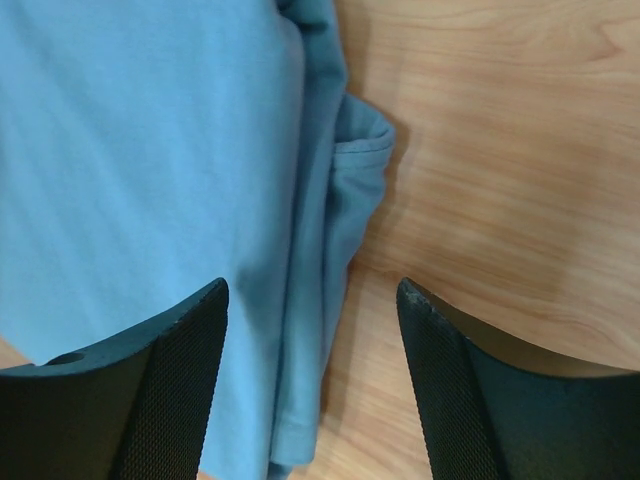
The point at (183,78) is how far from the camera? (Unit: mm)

154 mm or so.

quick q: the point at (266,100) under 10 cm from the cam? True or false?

false

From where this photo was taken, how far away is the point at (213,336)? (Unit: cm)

12.9 cm from the camera.

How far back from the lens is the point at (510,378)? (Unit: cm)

Roughly 6.6 cm from the viewpoint.

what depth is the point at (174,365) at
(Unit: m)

It's roughly 0.094 m from the lens.

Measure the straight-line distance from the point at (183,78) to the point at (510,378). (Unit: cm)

About 15.2 cm, straight-line.

